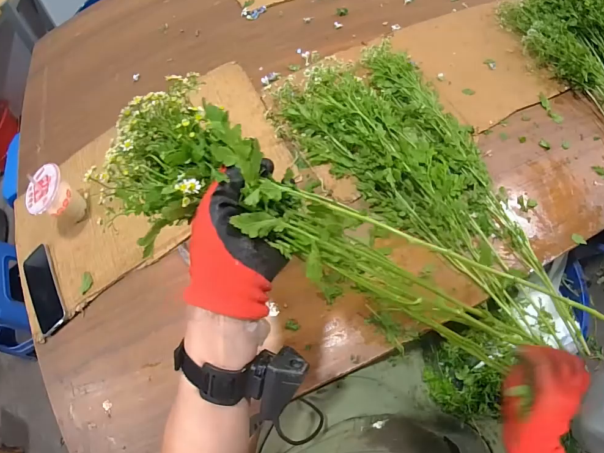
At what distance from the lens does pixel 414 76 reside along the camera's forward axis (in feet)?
1.957

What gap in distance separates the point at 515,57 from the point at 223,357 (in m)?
0.787

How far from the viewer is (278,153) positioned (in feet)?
2.026

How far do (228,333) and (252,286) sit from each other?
41 mm

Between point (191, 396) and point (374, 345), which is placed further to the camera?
point (374, 345)

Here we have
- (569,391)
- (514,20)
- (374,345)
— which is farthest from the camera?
(514,20)

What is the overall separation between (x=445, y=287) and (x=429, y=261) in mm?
48

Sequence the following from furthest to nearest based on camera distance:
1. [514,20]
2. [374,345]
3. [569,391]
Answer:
1. [514,20]
2. [374,345]
3. [569,391]

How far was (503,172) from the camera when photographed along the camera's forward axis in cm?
58.2

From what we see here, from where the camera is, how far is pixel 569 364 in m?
0.290

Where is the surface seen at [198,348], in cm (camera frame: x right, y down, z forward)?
(-8.5, 9.3, 28.0)

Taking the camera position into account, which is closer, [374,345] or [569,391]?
[569,391]

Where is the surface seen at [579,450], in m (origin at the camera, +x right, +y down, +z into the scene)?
(1.005, 0.837, 0.928)

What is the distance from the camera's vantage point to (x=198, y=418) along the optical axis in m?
0.280

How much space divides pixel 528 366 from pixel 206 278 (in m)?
0.310

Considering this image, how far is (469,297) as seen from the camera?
0.520m

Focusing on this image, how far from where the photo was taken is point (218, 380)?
10.82 inches

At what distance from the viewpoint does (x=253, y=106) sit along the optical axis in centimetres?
65.1

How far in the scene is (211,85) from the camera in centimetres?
68.2

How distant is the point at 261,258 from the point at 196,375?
11.0 cm

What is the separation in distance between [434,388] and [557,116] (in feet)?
2.007

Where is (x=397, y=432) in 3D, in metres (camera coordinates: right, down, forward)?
(0.120, 0.279, 0.443)
